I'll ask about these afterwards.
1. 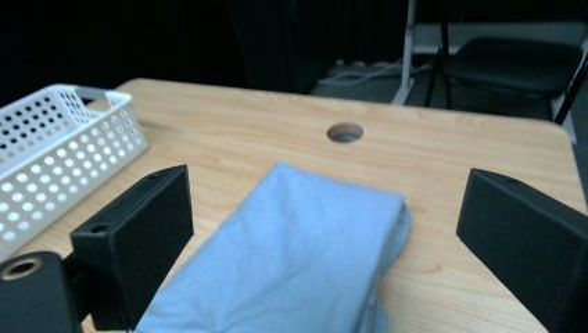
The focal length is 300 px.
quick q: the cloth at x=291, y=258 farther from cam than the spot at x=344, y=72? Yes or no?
no
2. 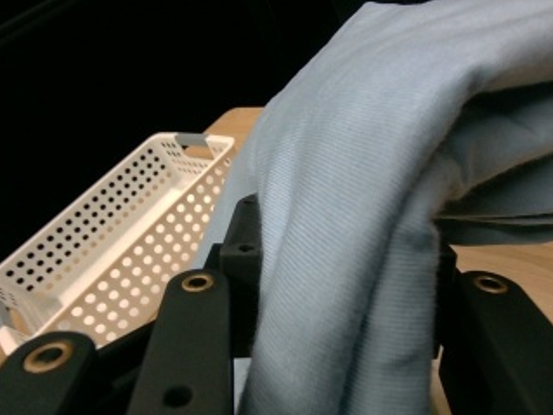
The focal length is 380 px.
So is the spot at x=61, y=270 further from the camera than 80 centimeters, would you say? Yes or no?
no
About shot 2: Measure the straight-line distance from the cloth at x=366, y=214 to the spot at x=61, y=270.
55.2 centimeters
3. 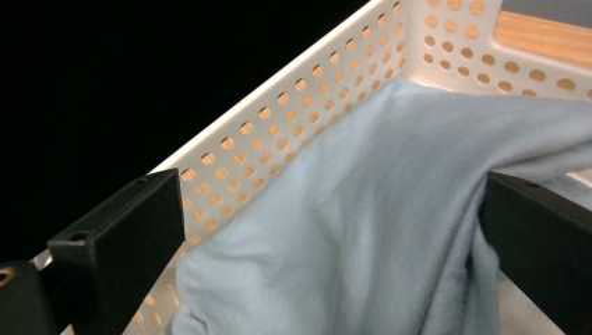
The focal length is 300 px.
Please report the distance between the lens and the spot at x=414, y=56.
24.4 centimeters
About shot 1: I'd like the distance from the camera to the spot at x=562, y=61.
103.9 centimeters
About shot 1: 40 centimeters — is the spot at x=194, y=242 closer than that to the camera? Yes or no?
yes
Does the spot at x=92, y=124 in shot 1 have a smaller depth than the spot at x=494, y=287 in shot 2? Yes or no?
no
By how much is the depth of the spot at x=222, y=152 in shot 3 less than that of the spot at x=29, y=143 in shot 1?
29.5 centimeters
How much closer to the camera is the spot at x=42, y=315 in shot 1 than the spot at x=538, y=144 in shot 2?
2.7 centimeters
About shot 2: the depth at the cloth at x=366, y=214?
5.5 centimeters
